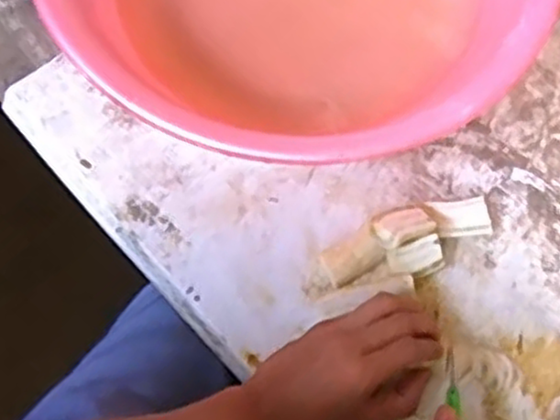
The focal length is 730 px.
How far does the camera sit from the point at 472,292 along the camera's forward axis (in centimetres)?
56.9

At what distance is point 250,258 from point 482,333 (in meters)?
0.187

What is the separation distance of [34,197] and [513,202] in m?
0.955

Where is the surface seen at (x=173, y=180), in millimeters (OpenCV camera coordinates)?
(-86, -26, 611)

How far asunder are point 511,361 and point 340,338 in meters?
0.137

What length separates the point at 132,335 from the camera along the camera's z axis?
626 millimetres

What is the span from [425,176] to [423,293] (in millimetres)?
101

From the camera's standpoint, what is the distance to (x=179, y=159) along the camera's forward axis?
616mm

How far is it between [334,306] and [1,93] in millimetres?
342

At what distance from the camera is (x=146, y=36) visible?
612 mm

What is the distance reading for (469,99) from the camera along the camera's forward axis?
50.0 cm

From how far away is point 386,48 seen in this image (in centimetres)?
64.0

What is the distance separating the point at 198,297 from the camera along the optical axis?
58.1 cm

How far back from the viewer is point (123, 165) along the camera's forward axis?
0.616m

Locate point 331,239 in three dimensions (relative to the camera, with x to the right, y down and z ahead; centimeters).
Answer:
(4.2, 2.3, 58.8)

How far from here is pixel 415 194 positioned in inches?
23.64

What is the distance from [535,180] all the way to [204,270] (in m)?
0.283

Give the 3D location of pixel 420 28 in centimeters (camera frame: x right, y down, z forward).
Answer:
(12.7, -16.3, 64.0)
